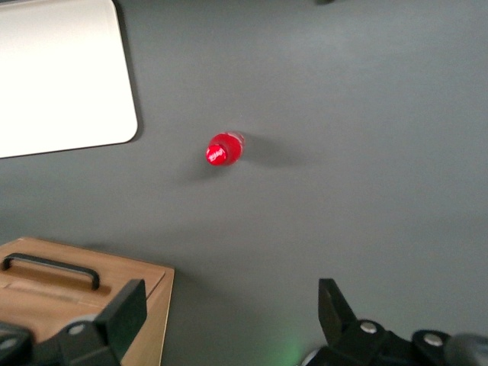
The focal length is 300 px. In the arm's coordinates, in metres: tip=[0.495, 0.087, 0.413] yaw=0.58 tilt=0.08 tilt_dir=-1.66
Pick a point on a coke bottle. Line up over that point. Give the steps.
Coke bottle: pixel (224, 151)
Going straight down, the gripper lands at: (254, 169)
Error right in the image ≈ -0.031 m
Error up in the image ≈ 0.051 m
Image right, in the arm's axes = (cos(yaw), sin(yaw)) = (cos(0.58), sin(0.58)) = (0.836, 0.548)
Image up, in the arm's axes = (-sin(yaw), cos(yaw)) = (-0.548, 0.836)
Move = error right × image right + error up × image up = -0.031 × (0.836, 0.548) + 0.051 × (-0.548, 0.836) = (-0.054, 0.026) m
Target = tip + move = (0.495, 0.087) + (-0.054, 0.026) = (0.441, 0.113) m
Distance to move = √((-0.054)² + 0.026²) = 0.060 m
Lined up to begin with (within 0.02 m)? 0.060 ≥ 0.02, so no
